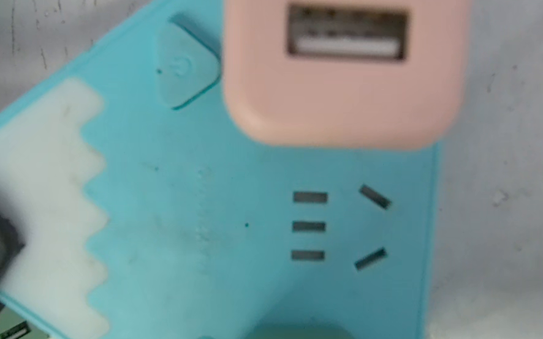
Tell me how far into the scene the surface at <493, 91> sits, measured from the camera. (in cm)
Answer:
10.8
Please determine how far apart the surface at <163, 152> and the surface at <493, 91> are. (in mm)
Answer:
86
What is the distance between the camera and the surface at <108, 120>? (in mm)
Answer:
92
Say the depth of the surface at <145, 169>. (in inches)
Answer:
3.7
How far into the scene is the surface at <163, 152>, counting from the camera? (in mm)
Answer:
93
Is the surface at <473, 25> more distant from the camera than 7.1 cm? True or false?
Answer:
true
